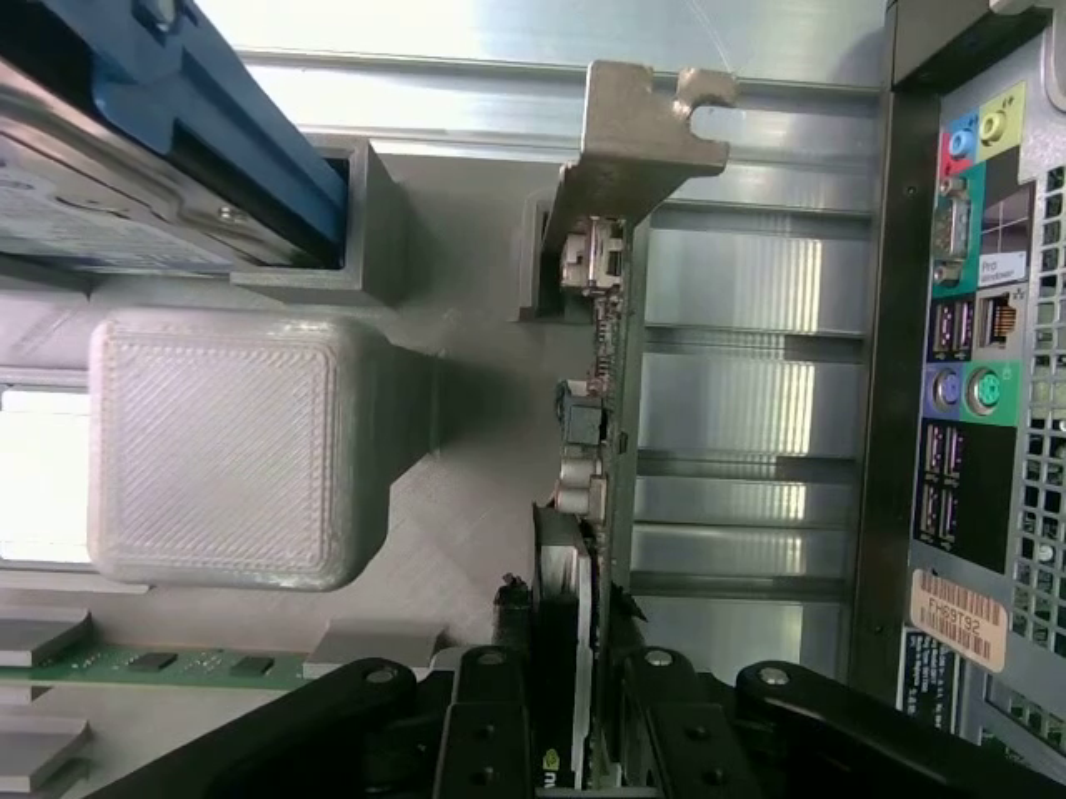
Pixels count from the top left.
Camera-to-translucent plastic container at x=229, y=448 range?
Roughly 0.06 m.
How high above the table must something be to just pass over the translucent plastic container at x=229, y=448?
Roughly 0.14 m.
